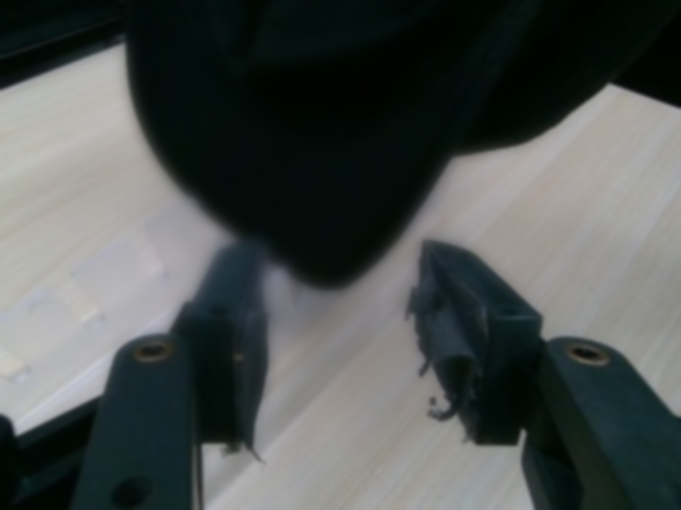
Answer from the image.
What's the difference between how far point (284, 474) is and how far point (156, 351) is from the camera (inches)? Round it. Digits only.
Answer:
5
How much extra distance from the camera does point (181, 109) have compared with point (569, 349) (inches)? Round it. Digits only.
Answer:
5
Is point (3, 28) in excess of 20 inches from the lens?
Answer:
yes
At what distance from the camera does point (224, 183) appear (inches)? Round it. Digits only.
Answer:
8
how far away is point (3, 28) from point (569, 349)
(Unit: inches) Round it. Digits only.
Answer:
47
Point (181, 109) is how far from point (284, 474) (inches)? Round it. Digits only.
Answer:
7
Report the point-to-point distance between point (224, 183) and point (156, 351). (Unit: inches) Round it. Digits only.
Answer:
5
